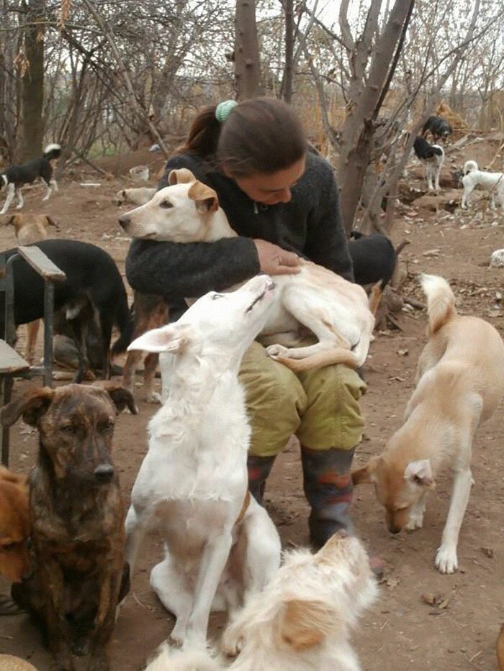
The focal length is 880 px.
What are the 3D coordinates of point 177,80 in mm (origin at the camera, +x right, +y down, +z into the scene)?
(-1068, -3651, 12609)

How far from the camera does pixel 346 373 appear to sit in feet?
10.9

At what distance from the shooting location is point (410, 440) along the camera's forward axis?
387 centimetres

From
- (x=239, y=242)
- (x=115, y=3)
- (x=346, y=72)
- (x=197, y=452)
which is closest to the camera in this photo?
(x=197, y=452)

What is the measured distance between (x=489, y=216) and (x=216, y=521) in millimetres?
11018

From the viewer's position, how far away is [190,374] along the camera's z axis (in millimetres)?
2840

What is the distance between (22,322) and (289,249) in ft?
7.31

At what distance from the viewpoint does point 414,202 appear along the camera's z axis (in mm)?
14031

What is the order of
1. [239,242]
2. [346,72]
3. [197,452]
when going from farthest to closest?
[346,72], [239,242], [197,452]

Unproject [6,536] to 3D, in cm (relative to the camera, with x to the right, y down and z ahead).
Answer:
(-79, 65, 282)

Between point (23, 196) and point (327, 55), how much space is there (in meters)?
9.23

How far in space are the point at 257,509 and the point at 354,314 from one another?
3.29ft

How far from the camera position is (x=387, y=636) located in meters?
3.11

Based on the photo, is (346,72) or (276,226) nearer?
(276,226)

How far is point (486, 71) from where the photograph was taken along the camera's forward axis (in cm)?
1513

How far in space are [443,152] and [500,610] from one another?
13.1 m

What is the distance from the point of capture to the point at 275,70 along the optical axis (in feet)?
24.3

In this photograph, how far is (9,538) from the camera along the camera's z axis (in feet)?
9.25

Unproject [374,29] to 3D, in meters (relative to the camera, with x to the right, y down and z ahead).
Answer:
(0.77, -1.91, 5.51)

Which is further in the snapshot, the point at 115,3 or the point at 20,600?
the point at 115,3

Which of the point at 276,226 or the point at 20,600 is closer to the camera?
the point at 20,600

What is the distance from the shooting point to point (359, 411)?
3.39 m

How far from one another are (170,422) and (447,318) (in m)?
2.46
